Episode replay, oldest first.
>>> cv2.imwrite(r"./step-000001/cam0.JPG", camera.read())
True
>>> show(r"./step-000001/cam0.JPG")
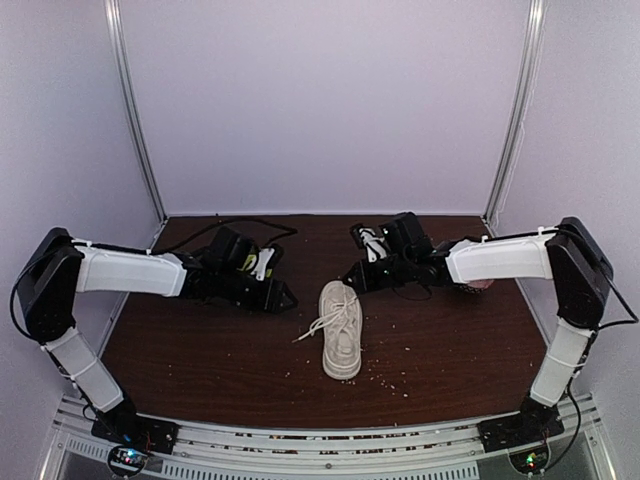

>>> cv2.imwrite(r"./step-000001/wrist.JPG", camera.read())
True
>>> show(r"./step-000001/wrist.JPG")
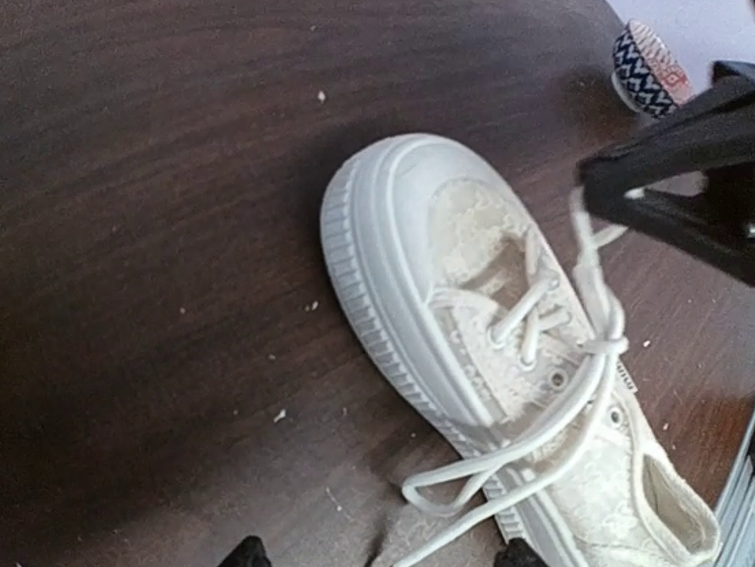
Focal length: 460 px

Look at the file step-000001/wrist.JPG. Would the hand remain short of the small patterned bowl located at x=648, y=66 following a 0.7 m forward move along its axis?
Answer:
no
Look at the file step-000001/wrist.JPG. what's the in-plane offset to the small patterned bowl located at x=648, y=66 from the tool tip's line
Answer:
0.232 m to the right, 0.163 m up
